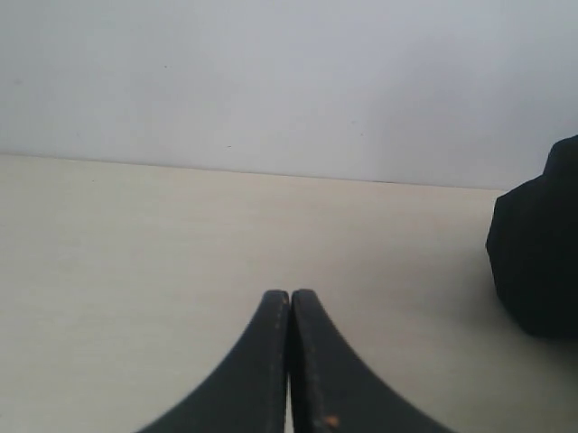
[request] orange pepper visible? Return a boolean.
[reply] false
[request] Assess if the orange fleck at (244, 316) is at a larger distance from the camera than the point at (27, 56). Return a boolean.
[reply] I don't see an orange fleck.
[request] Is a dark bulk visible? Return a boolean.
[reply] true
